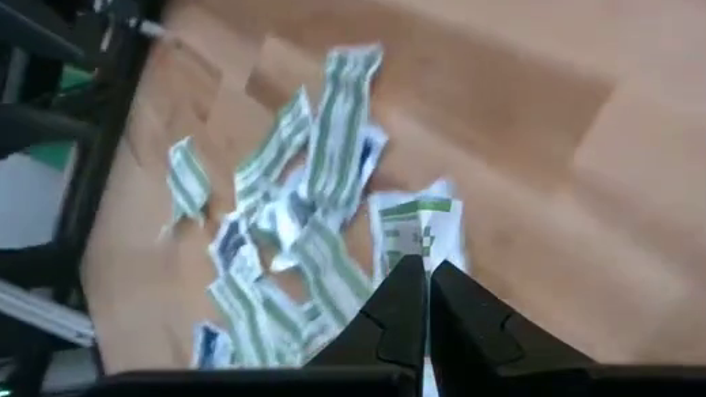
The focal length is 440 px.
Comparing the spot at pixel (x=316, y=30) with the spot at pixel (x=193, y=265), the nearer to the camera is the spot at pixel (x=316, y=30).
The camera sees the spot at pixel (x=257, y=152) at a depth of 11.6 inches.
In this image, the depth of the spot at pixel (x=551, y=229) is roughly 5.8 inches.
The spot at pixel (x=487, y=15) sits 7.0 inches from the camera.
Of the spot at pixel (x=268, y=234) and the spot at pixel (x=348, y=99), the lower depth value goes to the spot at pixel (x=348, y=99).
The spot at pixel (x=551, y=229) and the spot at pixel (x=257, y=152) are 7.9 inches apart.
